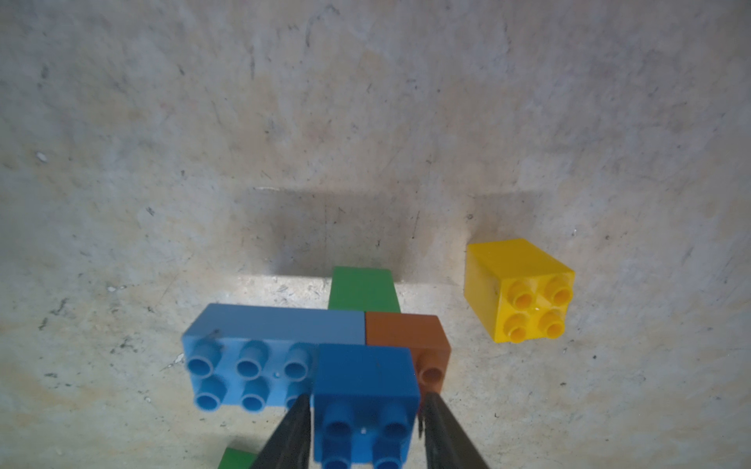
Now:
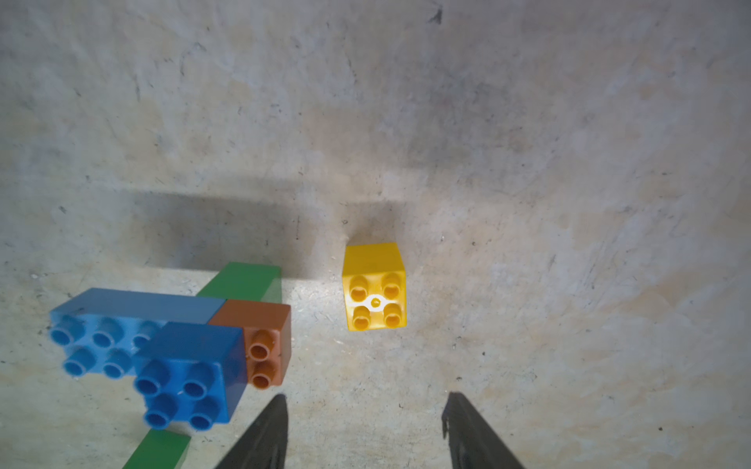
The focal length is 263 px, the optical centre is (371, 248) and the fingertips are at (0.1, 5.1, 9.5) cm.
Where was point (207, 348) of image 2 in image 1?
[397, 378]
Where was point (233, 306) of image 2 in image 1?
[379, 321]
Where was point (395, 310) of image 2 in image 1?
[557, 317]
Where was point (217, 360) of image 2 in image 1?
[415, 393]
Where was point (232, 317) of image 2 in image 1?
[387, 335]
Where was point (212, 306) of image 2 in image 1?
[358, 321]
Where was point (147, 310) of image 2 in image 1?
[293, 330]
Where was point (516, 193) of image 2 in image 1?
[664, 179]
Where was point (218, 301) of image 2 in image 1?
[359, 315]
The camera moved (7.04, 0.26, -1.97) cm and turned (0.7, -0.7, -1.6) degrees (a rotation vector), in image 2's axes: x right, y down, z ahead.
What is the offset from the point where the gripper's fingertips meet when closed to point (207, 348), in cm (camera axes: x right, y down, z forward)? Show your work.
In image 1: (397, 378)
Lens distortion: small
Corrected for the turn = (397, 378) rotated by (-0.7, 0.7, 1.6) degrees = (397, 383)
Parallax in x = 397 - 207 = 190 px
Pixels from centre = 397 - 371 = 26 px
Depth = (focal length * move right - pixels from centre * move ahead) / parallax = (263 * 7.04 - 26 * (-1.97)) / 190 = (1851.52 - (-51.22)) / 190 = 1902.74 / 190 = 10.0 cm
Right of the camera ≈ -6.2 cm
Down from the camera ≈ 3.5 cm
From the fingertips = (right, down, depth) - fingertips = (-6.2, 3.5, 10.0) - (0.1, 5.1, 9.5) = (-6.3, -1.6, 0.5) cm
Between the fingers? no
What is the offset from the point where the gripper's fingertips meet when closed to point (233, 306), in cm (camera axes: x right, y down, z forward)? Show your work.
In image 1: (379, 321)
Lens distortion: small
Corrected for the turn = (379, 321) rotated by (-0.7, 0.7, 1.6) degrees = (380, 325)
Parallax in x = 380 - 233 = 147 px
Pixels from centre = 380 - 371 = 9 px
Depth = (focal length * move right - pixels from centre * move ahead) / parallax = (263 * 7.04 - 9 * (-1.97)) / 147 = (1851.52 - (-17.73)) / 147 = 1869.25 / 147 = 12.7 cm
Right of the camera ≈ -6.6 cm
Down from the camera ≈ 2.6 cm
From the fingertips = (right, down, depth) - fingertips = (-6.6, 2.6, 12.7) - (0.1, 5.1, 9.5) = (-6.7, -2.5, 3.2) cm
Between the fingers? no
